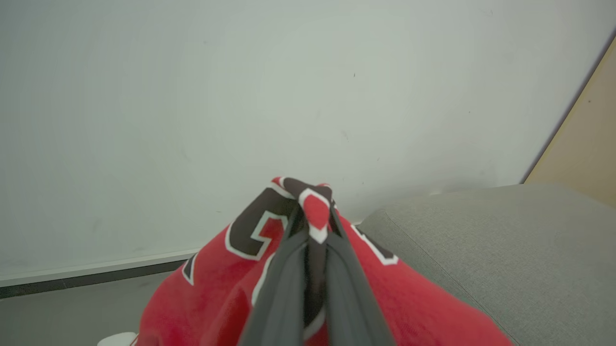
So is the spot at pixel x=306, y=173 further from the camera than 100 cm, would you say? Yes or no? no
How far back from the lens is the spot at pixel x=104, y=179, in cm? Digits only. 49.6
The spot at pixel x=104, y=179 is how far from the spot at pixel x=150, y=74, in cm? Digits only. 25.1
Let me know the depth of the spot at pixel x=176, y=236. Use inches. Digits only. 25.3
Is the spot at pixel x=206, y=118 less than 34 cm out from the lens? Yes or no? no
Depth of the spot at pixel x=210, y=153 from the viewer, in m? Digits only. 0.566
